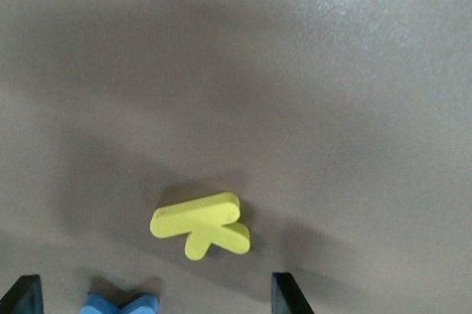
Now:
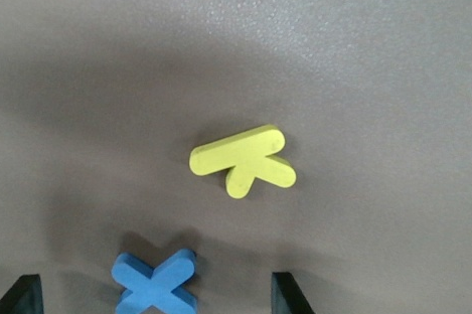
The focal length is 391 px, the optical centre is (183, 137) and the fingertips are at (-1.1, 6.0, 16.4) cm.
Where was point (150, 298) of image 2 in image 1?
out of view
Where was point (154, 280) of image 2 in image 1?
out of view
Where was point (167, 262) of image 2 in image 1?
[131, 307]
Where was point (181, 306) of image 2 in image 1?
out of view
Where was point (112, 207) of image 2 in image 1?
[83, 253]
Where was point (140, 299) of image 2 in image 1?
out of view
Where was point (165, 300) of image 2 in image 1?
out of view
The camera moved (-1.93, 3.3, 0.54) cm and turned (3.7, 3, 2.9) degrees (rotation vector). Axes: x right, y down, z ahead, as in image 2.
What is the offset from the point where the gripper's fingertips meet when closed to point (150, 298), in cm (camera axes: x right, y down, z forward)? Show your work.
Same point in image 1: out of view, so can't triangulate
Depth by eye ≈ 14.6 cm
Right of the camera = (x − centre x) × depth ÷ focal length = (150 − 183) × 14.6 ÷ 391 = -1.2 cm
Down from the camera = (y − centre y) × depth ÷ focal length = (298 − 137) × 14.6 ÷ 391 = 6.0 cm
From the fingertips = (right, down, depth) − fingertips = (-1.2, 6.0, 14.6) − (-1.1, 6.0, 16.4) = (-0.1, 0.0, -1.8) cm
Between the fingers? yes
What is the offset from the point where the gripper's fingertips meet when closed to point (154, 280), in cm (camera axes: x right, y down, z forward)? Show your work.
Same point in image 1: out of view, so can't triangulate
Depth by eye ≈ 14.4 cm
Right of the camera = (x − centre x) × depth ÷ focal length = (154 − 183) × 14.4 ÷ 391 = -1.1 cm
Down from the camera = (y − centre y) × depth ÷ focal length = (280 − 137) × 14.4 ÷ 391 = 5.3 cm
From the fingertips = (right, down, depth) − fingertips = (-1.1, 5.3, 14.4) − (-1.1, 6.0, 16.4) = (0.0, -0.7, -2.0) cm
Between the fingers? yes
